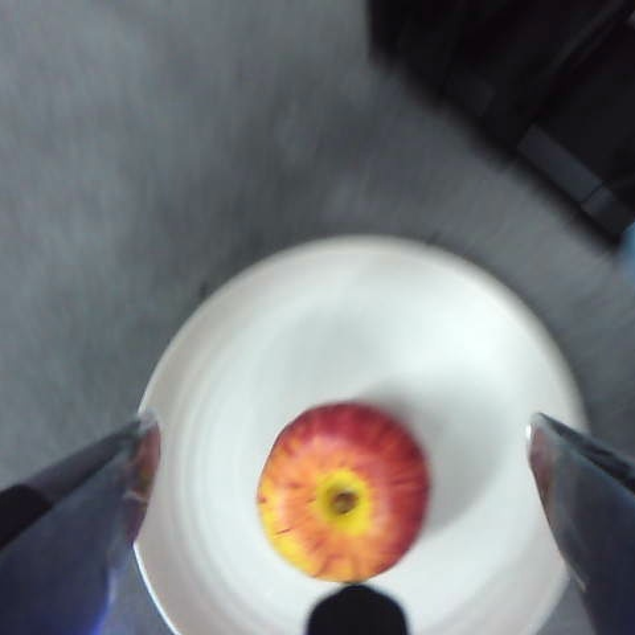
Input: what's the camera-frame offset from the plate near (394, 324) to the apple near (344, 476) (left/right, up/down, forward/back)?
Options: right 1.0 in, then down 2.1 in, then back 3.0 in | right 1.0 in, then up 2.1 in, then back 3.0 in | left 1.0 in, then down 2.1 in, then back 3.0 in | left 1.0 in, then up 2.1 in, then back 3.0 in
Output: left 1.0 in, then down 2.1 in, then back 3.0 in
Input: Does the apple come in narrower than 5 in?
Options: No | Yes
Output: Yes
